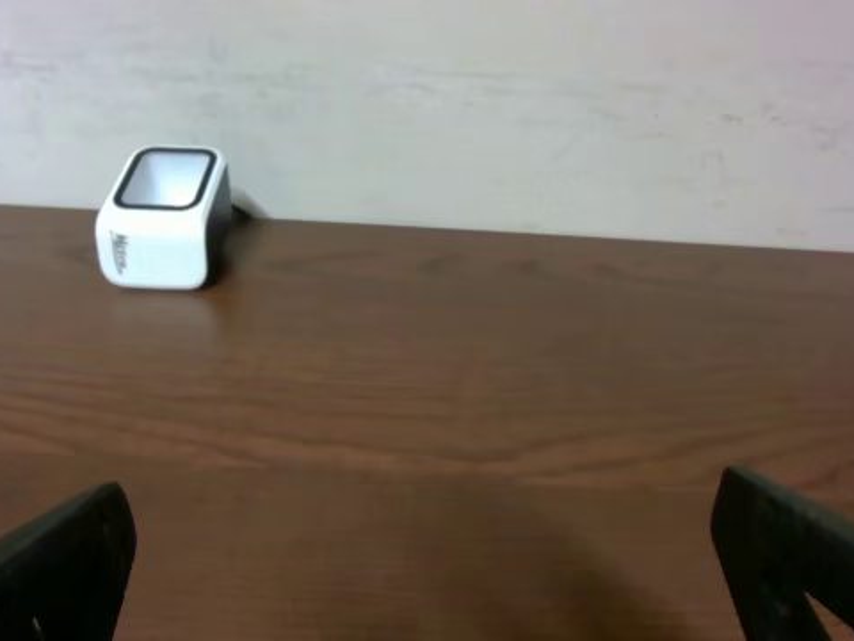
Question: left or right to line up w/ the white barcode scanner?
Answer: left

Question: how far do I still have to push forward to be even with the white barcode scanner
Measure in centimetres.
Answer: 37.7 centimeters

